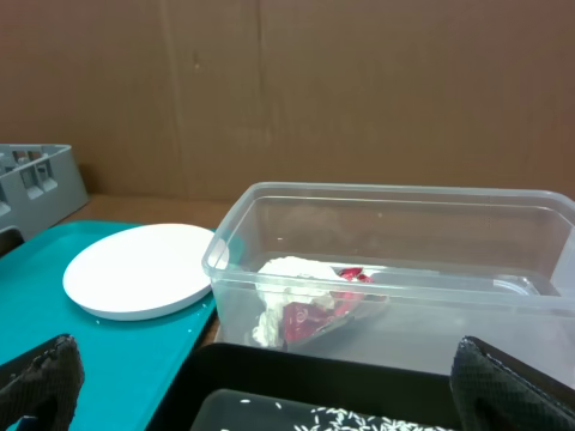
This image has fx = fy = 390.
1. Relative to my gripper, is the teal tray near (8, 310) on the left or the right?
A) right
B) left
B
2. Depth estimate for the white plate near (137, 277), please.
A) 192.0 cm
B) 93.2 cm
C) 45.3 cm
D) 395.6 cm
C
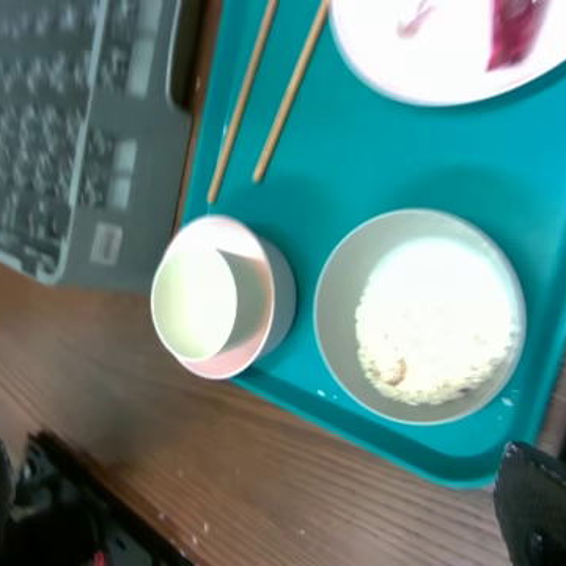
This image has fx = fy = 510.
3. Relative to my gripper, is the white plate near (423, 69) on the left or the right?
A) right
B) left
A
4. Depth estimate for the white plate near (423, 69), please.
A) 14.2 cm
B) 48.3 cm
C) 32.2 cm
D) 21.4 cm
C
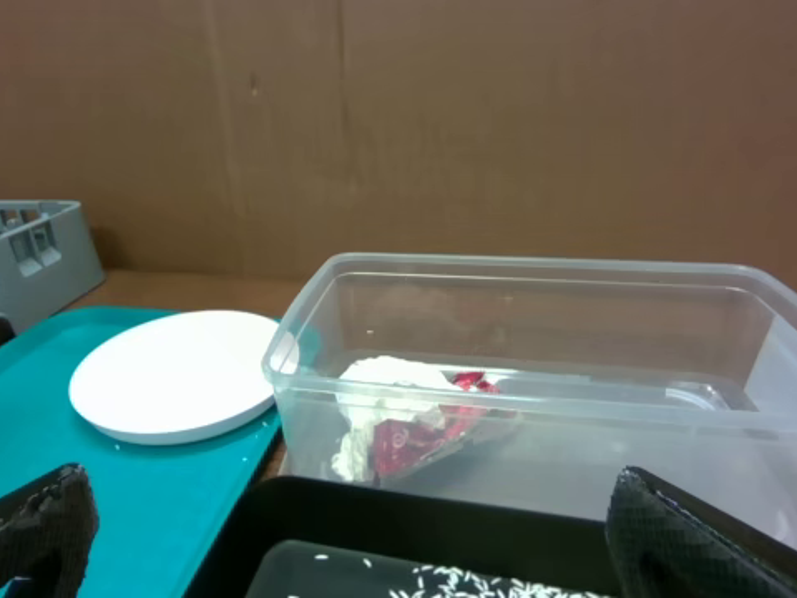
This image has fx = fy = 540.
5. Relative to my gripper, is the white plate near (171, 387) on the left or the right?
A) left
B) right
A
6. Depth estimate for the white plate near (171, 387), please.
A) 86.7 cm
B) 44.8 cm
B
